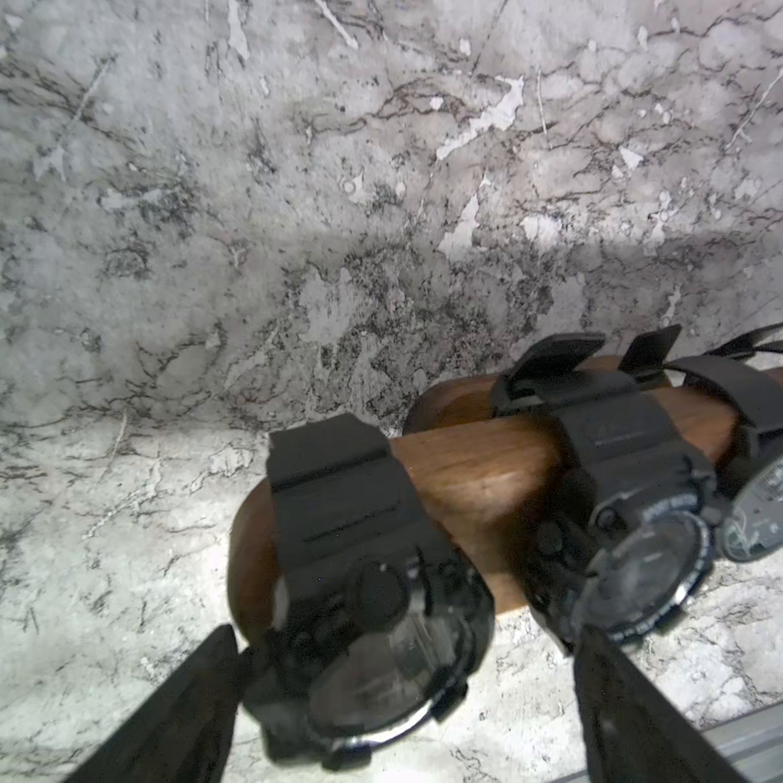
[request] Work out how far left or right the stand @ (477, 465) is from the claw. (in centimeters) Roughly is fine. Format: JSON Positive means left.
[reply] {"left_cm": -2}
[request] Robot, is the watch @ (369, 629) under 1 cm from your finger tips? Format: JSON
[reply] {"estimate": false}
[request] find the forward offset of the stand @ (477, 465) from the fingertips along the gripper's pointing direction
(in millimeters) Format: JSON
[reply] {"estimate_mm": 25}
